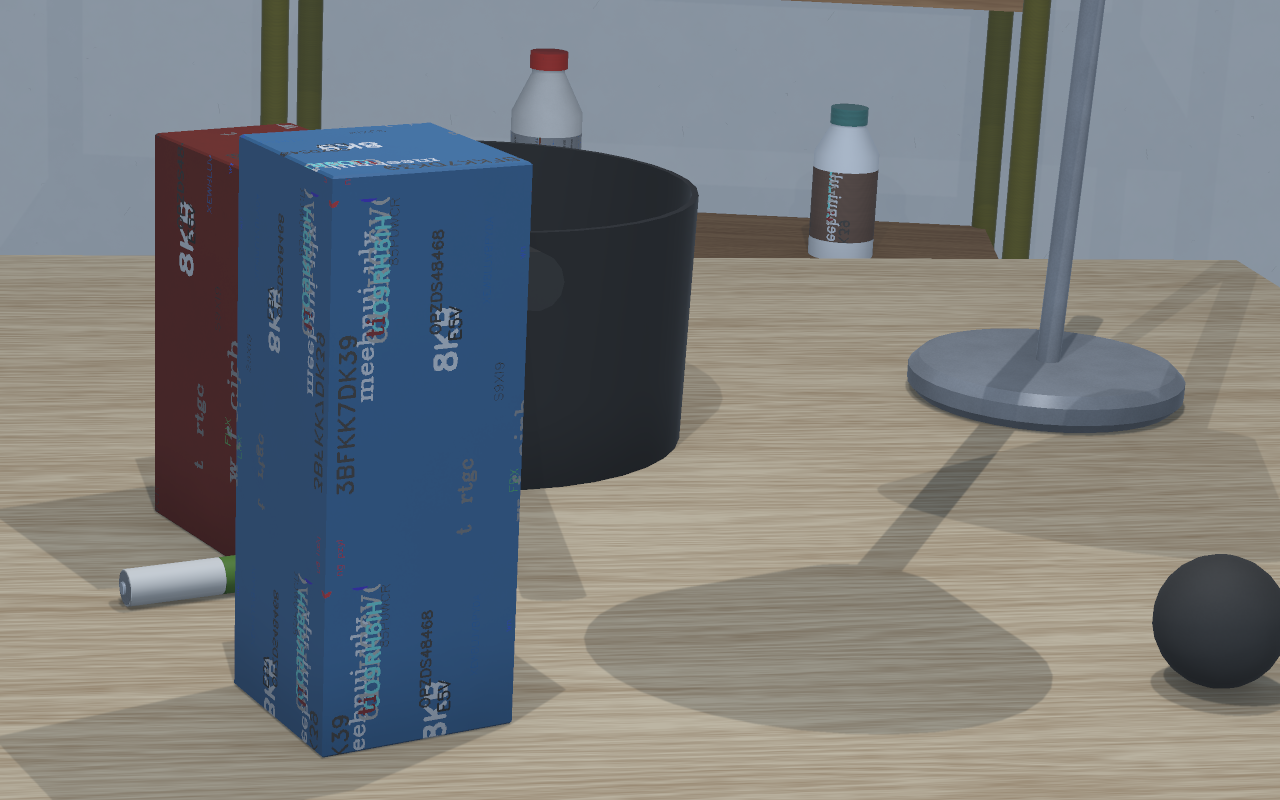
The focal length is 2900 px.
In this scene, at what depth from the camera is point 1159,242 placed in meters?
3.821

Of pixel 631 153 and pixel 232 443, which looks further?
pixel 631 153

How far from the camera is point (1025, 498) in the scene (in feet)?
4.198

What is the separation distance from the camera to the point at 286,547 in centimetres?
97.4

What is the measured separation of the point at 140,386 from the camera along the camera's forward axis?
1383 mm

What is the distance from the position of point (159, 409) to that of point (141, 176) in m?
2.683

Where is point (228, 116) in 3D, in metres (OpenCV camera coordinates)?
(-0.538, -0.371, 3.791)

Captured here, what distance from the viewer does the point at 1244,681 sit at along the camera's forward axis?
1.055 meters

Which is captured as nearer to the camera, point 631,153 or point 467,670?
point 467,670

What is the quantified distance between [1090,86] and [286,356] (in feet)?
1.945

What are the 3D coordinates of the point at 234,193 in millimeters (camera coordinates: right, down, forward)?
(-155, -79, 1110)

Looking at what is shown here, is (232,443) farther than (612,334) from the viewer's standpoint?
No

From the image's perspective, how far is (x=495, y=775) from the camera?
96.1 centimetres

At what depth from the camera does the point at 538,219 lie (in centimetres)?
141.3

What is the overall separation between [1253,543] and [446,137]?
43.9 cm

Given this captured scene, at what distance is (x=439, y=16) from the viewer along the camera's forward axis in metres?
3.752

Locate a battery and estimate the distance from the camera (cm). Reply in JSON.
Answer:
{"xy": [177, 581], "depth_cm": 109.8}

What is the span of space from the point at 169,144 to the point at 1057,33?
107.12 inches

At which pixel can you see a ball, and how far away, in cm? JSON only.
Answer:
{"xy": [1218, 621], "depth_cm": 104.2}
